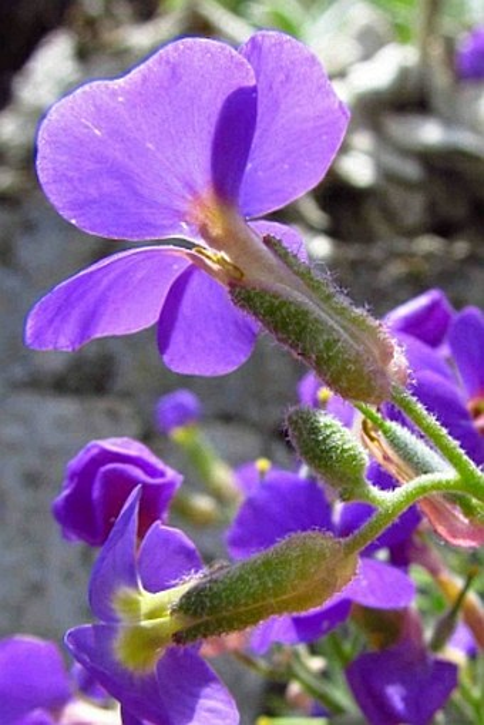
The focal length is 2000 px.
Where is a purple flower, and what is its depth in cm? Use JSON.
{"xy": [185, 188], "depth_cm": 8.8}
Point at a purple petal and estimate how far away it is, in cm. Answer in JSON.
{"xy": [148, 141], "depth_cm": 8.4}
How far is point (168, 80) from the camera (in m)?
0.082
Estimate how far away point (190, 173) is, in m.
0.087
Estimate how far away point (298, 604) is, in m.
0.083
